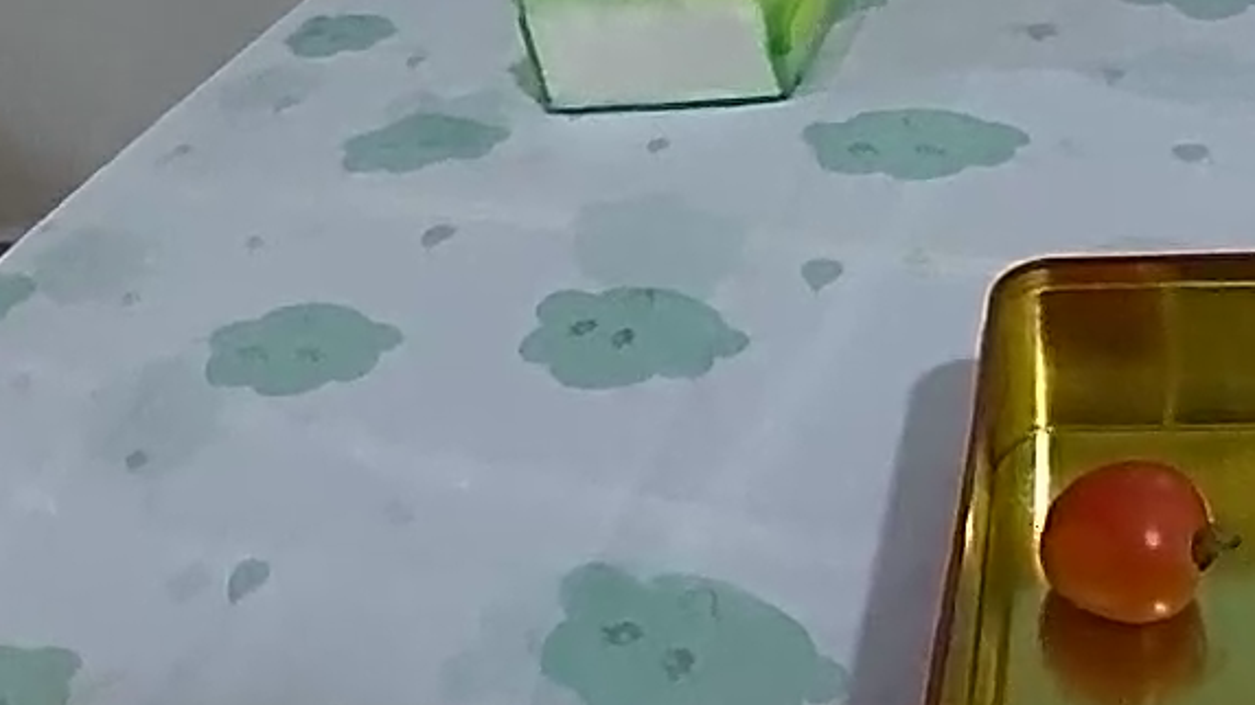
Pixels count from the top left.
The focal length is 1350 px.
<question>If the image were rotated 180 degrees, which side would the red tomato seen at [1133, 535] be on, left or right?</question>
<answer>left</answer>
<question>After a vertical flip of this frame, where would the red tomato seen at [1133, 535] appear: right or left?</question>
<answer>right</answer>
